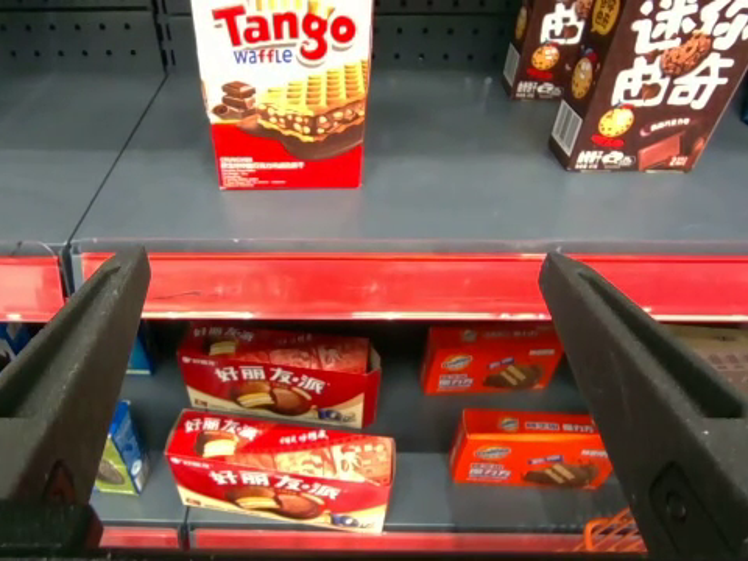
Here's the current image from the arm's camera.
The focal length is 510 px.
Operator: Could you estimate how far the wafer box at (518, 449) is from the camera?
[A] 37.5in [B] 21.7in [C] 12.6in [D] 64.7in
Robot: [B] 21.7in
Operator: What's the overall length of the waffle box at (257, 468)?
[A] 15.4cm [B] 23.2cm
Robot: [B] 23.2cm
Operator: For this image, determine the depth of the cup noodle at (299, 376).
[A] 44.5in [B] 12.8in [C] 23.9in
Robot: [C] 23.9in
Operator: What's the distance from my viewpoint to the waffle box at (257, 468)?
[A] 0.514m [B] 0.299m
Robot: [A] 0.514m
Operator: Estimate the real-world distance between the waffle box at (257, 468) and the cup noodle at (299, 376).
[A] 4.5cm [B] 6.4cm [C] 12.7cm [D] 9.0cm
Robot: [C] 12.7cm
